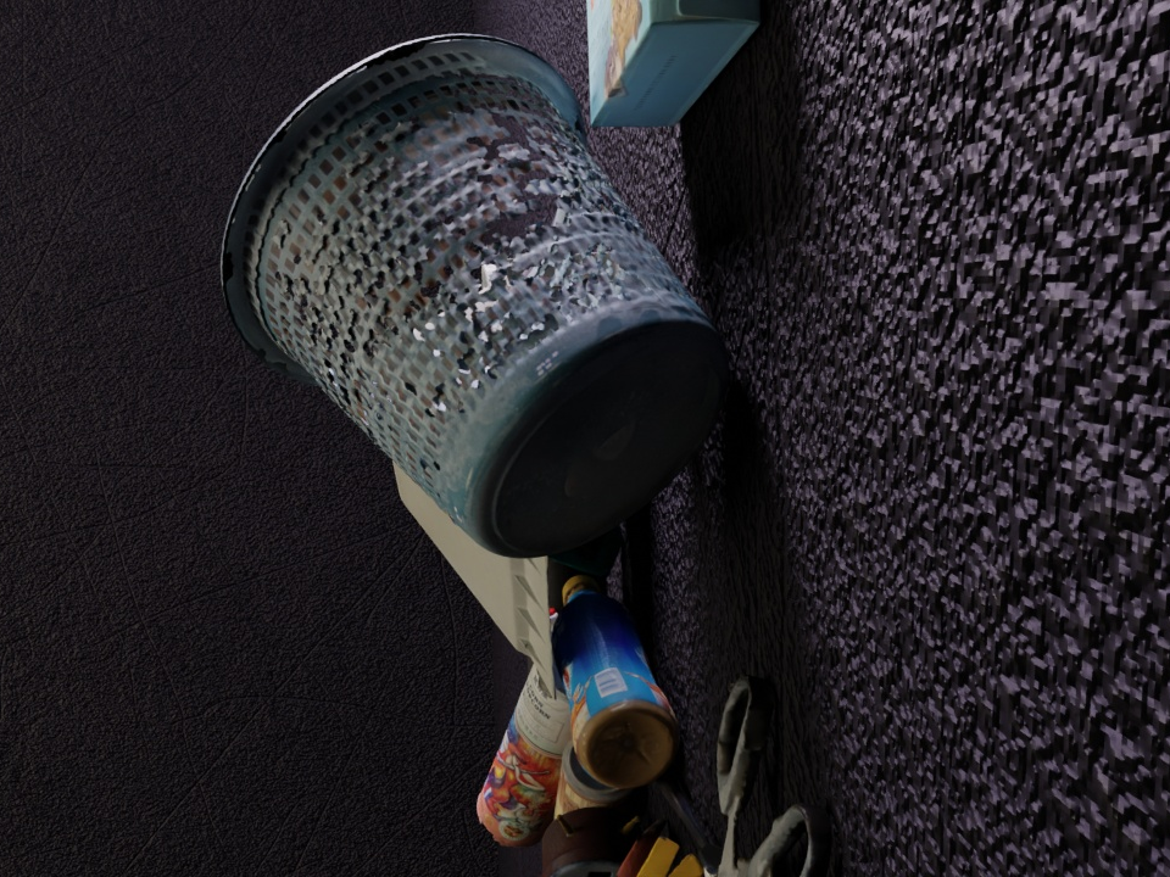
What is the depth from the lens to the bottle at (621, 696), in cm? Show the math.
Opposite edges: (573, 577), (643, 786)
Real span across the line of sight ≈ 15.2 cm
Span in pixels = √((643 - 573)² + (786 - 577)²) = 220 px
Focal length ≈ 1120 px
Distance = focal length · real span / span in pixels = 1120 · 15.2 / 220 = 77.4 cm
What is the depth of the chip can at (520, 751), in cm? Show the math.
Opposite edges: (550, 655), (488, 832)
Real span across the line of sight ≈ 15.2 cm
Span in pixels = √((550 - 488)² + (832 - 655)²) = 188 px
Distance = focal length · real span / span in pixels = 1120 · 15.2 / 188 = 90.6 cm
